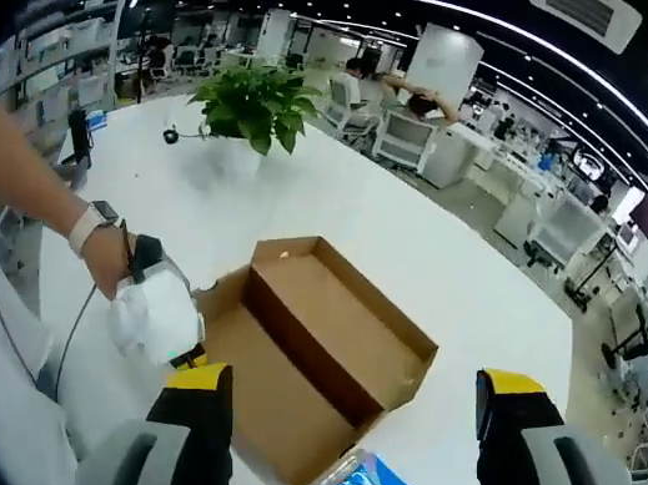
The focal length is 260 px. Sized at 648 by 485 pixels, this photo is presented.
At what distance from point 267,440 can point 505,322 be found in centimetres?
60.4

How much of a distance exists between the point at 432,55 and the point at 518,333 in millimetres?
5352

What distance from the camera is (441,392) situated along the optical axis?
1.248 ft

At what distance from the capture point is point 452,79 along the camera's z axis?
12.988 feet

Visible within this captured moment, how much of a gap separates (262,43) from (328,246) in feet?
20.952

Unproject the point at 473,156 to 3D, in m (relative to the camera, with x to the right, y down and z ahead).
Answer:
(1.944, -1.165, 2.940)

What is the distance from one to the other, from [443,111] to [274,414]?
7.612ft

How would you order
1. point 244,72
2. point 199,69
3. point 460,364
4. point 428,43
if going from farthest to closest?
point 199,69, point 428,43, point 244,72, point 460,364

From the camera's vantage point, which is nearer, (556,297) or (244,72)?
(244,72)

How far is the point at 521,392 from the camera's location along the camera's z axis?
0.067 m

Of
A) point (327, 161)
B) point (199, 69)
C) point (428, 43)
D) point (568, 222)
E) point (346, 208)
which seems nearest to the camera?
point (346, 208)

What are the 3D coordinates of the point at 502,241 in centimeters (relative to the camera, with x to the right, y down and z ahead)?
(200.3, -3.5, 248.7)

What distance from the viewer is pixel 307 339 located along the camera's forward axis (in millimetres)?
342

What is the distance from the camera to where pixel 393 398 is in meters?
0.296

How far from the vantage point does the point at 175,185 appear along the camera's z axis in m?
0.644

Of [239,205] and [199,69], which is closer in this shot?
[239,205]

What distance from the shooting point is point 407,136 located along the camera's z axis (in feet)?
6.646

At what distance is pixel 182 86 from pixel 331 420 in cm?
576.7

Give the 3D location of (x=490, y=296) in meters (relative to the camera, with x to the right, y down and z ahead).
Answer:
(0.444, 0.142, 0.598)

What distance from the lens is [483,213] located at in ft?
9.397

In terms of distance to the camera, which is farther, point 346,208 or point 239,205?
point 346,208

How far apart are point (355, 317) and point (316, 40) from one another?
675.9 centimetres

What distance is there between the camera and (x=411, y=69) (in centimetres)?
418.1
